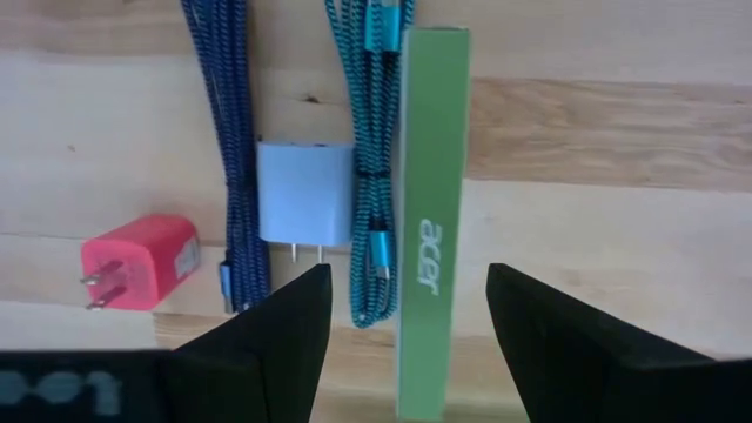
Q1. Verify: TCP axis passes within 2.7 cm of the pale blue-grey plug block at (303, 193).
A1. No

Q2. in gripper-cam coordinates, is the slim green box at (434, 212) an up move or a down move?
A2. Up

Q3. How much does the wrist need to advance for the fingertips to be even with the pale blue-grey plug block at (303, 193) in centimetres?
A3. 6.0 cm

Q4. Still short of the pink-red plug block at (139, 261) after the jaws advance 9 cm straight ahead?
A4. No

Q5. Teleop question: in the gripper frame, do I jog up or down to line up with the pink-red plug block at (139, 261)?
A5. Down

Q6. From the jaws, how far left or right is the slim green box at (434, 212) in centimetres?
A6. Right by 0.5 cm

